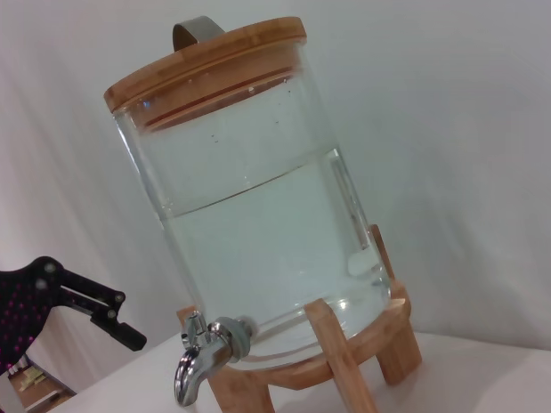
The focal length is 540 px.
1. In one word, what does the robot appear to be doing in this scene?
Reaching
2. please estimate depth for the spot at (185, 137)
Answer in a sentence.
The spot at (185, 137) sits about 37.1 cm away.
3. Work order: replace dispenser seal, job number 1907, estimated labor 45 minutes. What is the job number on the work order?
1907
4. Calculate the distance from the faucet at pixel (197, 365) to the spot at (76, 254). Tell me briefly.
Around 108.9 cm, point to point.
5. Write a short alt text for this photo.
Glass drink dispenser on a wooden stand
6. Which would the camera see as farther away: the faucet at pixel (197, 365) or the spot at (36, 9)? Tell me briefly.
the spot at (36, 9)
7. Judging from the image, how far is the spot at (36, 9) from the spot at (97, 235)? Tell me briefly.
Just about 47.6 cm.
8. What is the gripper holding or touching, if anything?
Nothing
